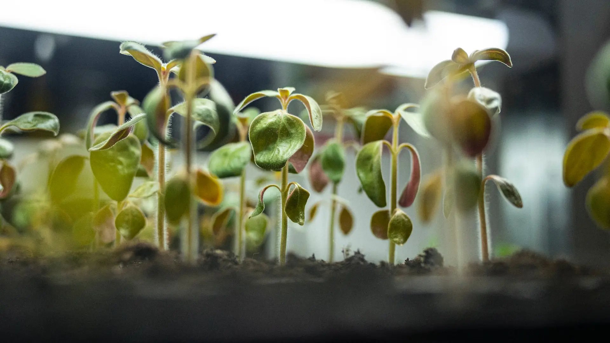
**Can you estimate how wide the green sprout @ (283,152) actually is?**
2.3 centimeters

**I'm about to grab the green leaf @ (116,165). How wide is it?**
1.9 centimeters

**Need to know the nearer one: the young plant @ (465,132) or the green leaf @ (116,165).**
the young plant

